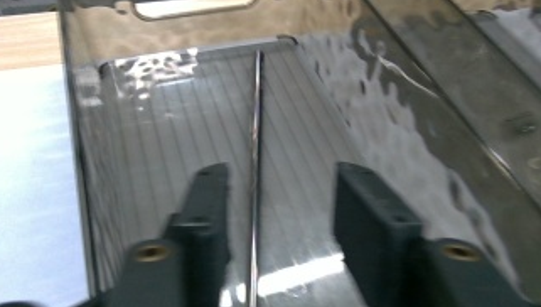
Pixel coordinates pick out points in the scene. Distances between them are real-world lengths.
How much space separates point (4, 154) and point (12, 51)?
119 mm

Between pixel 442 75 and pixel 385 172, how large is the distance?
7.0 cm

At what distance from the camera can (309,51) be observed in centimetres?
27.2

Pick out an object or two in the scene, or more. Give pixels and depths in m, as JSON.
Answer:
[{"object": "thin metal chopstick", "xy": [258, 108], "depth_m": 0.244}]

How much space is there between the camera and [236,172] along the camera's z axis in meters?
0.214

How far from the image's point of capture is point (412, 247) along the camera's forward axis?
7.6cm

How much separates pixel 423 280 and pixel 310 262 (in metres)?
0.123

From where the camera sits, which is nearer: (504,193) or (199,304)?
(199,304)

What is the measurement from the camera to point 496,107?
0.195 meters

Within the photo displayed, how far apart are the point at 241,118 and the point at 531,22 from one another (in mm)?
270

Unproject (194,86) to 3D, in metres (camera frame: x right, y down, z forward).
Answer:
(-0.052, -0.045, 0.250)

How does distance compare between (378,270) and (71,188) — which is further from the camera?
(71,188)

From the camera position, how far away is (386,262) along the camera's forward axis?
0.076 metres

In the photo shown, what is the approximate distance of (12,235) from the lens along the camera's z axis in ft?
0.570

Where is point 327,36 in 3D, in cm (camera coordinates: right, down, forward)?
(3.7, -7.7, 24.5)

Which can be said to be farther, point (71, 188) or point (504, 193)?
point (71, 188)

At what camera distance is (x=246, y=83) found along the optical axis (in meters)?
0.258

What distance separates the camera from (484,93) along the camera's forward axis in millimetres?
200
